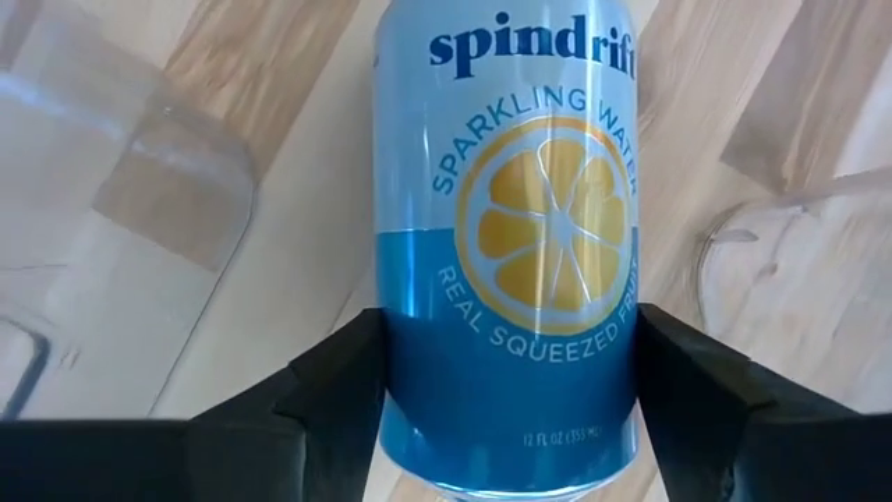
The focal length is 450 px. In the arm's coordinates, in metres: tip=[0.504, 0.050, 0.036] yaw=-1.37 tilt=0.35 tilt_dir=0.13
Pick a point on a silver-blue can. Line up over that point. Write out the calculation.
Silver-blue can: at (506, 74)
Spot straight below the gripper: (494, 329)
Error right in the picture ~ -0.001 m
Error up in the picture ~ 0.050 m
Picture right, in the arm's axes = (cos(yaw), sin(yaw)) = (cos(-1.37), sin(-1.37)) = (0.199, -0.980)
Picture up, in the arm's axes = (-sin(yaw), cos(yaw)) = (0.980, 0.199)
Move = error right * picture right + error up * picture up = -0.001 * (0.199, -0.980) + 0.050 * (0.980, 0.199) = (0.049, 0.011) m
Goal = tip + move = (0.504, 0.050) + (0.049, 0.011) = (0.553, 0.061) m
Distance to move = sqrt(0.049**2 + 0.011**2) = 0.050 m
Lined up before the move (within 0.02 m)? 0.050 >= 0.02, so no
